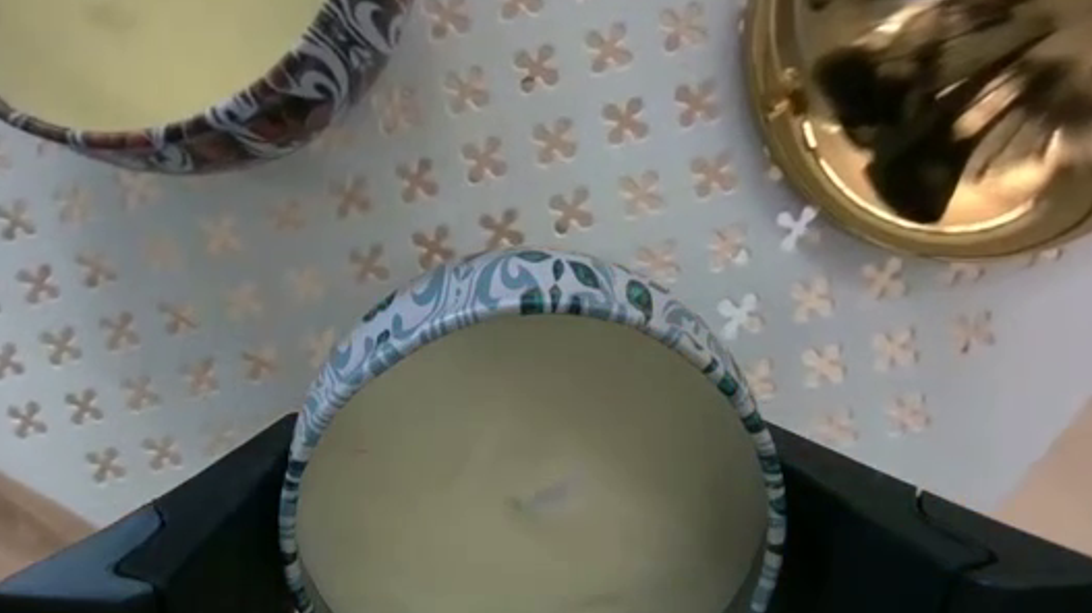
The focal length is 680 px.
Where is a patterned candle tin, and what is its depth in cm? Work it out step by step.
Location: (535, 475)
Opposite edges: (284, 479), (782, 479)
Size in the image = 782 − 284 = 498 px
Physical size ≈ 5.8 cm
Depth = focal length × physical size ÷ size in the image = 680 × 5.8 ÷ 498 = 7.9 cm
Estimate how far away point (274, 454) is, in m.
0.089
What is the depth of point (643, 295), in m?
0.075
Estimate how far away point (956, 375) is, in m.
0.105
